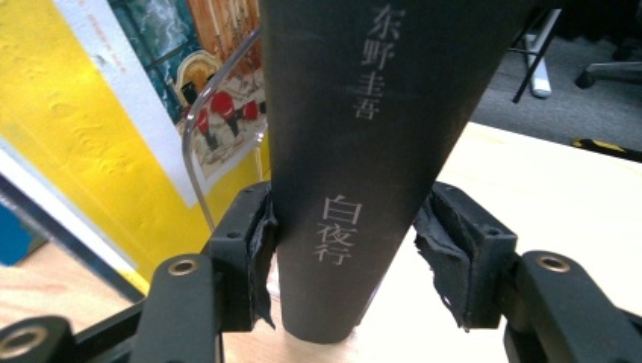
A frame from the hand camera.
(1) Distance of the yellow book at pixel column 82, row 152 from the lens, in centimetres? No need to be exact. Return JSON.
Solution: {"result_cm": 12}
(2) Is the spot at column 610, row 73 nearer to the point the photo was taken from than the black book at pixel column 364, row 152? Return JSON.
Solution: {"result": false}
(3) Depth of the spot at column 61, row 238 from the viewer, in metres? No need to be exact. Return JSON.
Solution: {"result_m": 0.13}
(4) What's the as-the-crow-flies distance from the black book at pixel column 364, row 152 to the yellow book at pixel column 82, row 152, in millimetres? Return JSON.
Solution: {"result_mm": 112}
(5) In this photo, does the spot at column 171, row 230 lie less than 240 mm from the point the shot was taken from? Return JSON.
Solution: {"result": true}
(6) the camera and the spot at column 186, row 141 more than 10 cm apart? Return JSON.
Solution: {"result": true}
